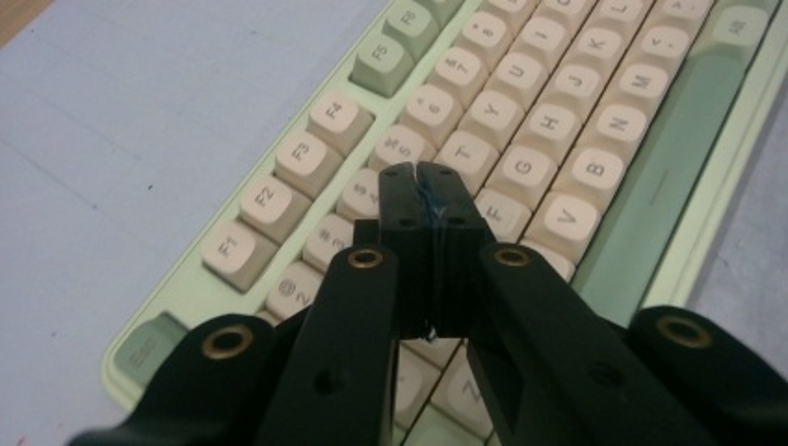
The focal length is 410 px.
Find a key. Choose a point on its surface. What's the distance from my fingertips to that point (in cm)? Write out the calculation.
Where the fingertips would meet: at (412, 206), depth ~ 10.8 cm
Key: at (236, 249), depth ~ 12.4 cm
Ahead = object depth - fingertip depth = 12.4 - 10.8 = 1.6 cm
Right of the fingertips ~ -5.3 cm
Down from the fingertips ~ 1.3 cm
Total distance = sqrt(ahead**2 + right**2 + down**2) = sqrt(1.6**2 + (-5.3)**2 + 1.3**2) = 5.7 cm
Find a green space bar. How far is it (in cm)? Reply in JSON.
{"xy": [619, 264], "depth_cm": 11.3}
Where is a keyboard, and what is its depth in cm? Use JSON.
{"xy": [590, 104], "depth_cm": 13.6}
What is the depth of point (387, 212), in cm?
9.0
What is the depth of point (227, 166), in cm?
18.6
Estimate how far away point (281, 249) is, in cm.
13.1
